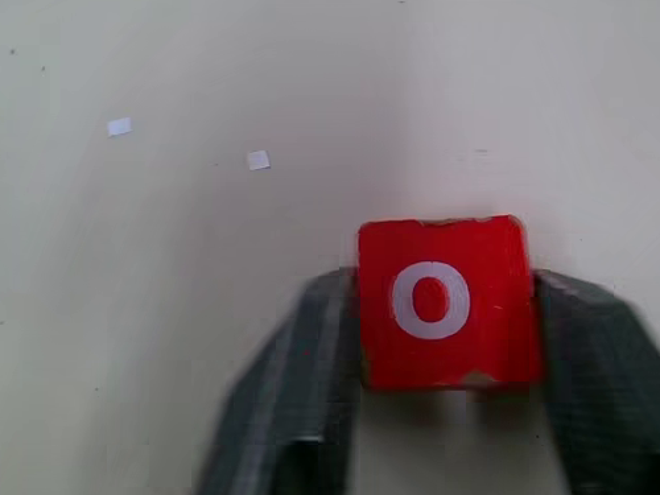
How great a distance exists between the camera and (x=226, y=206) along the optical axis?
11.0cm

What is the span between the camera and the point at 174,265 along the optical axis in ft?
0.35

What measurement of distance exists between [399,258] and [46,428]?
73mm

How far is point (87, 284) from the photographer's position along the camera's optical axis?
0.11 m

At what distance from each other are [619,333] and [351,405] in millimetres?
42

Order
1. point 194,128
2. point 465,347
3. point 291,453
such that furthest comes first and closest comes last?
point 194,128 → point 465,347 → point 291,453

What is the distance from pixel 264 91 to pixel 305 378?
0.07 meters

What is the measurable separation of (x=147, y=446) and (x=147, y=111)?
73 millimetres

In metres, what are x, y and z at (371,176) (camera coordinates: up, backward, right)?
(0.015, -0.106, 0.009)

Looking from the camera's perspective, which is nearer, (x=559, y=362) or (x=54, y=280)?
(x=559, y=362)

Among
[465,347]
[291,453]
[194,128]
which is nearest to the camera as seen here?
[291,453]

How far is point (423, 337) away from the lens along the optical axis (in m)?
0.09

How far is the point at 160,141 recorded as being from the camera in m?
0.12

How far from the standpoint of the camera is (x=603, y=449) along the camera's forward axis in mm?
65

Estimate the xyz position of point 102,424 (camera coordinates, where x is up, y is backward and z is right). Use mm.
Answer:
(-33, -98, -42)

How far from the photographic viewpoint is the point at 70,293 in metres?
0.11

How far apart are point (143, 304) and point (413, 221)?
5.6cm

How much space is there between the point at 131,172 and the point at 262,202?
31 millimetres

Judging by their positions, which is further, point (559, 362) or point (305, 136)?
point (305, 136)

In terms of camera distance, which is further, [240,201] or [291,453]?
[240,201]

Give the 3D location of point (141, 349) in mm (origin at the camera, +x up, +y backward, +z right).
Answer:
(-20, -102, -36)

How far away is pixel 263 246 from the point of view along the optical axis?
0.346ft

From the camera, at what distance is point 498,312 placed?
0.09 meters
